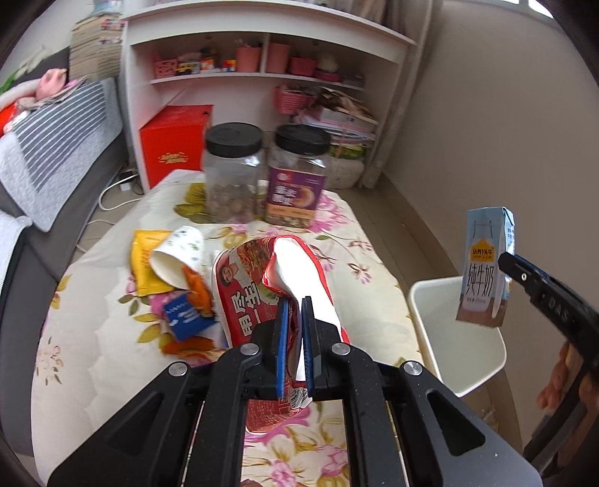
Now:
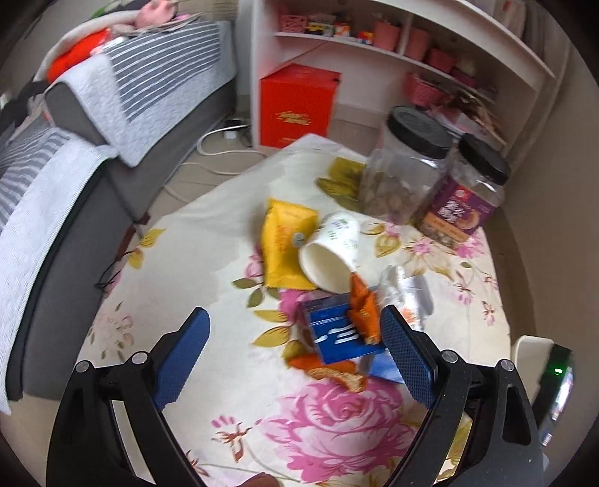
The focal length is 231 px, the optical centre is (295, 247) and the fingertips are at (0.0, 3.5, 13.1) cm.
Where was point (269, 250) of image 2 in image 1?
[137, 269]
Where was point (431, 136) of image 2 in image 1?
[239, 140]
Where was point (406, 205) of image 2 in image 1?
[249, 204]
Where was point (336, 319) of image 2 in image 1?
[182, 305]
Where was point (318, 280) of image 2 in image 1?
[174, 282]
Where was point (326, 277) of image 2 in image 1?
[179, 278]
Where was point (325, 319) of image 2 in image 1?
[174, 307]
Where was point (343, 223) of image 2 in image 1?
[181, 233]
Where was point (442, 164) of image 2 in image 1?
[256, 159]
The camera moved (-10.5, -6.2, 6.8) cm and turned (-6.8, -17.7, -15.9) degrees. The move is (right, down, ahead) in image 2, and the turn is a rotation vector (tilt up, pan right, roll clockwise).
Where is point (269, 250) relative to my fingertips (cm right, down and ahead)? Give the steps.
Match in image 1: (137, 269)
Lens distortion: too large to triangulate
Depth ≈ 28.0 cm
Right of the camera = (x − centre x) × depth ÷ focal length = (269 − 295) × 28.0 ÷ 231 = -3.2 cm
Down from the camera = (y − centre y) × depth ÷ focal length = (250 − 247) × 28.0 ÷ 231 = 0.4 cm
From the fingertips = (right, down, depth) − fingertips = (-3.2, 0.4, 28.0) − (0.0, 3.5, 13.1) = (-3.2, -3.1, 14.9) cm
Between the fingers? no
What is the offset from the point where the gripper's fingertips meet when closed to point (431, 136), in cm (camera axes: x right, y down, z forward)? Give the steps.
Match in image 1: (239, 140)
Lens distortion: too large to triangulate
Depth ≈ 21.6 cm
Right of the camera ≈ 16.2 cm
Down from the camera ≈ -13.2 cm
From the fingertips = (right, down, depth) − fingertips = (16.2, -13.2, 21.6) − (0.0, 3.5, 13.1) = (16.2, -16.7, 8.5) cm
Between the fingers? no
